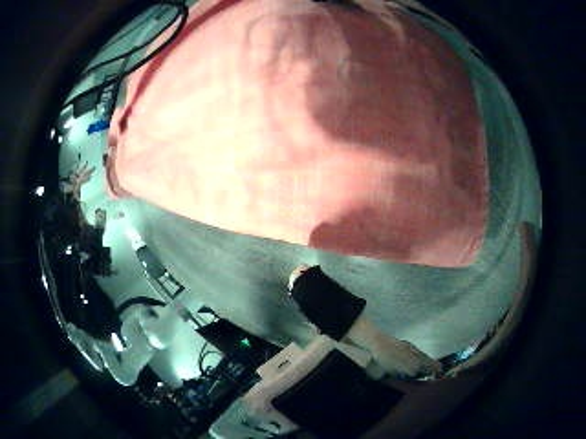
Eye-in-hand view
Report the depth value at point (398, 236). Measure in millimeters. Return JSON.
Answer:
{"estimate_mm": 48}
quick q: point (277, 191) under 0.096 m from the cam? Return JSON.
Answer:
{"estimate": true}
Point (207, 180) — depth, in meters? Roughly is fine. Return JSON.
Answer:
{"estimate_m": 0.07}
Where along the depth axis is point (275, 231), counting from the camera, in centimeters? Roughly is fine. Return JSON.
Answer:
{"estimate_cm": 7}
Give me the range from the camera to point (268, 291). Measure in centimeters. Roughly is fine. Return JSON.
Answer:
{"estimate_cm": 13}
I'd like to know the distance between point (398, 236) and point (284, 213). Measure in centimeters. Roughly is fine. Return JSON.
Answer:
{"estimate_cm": 5}
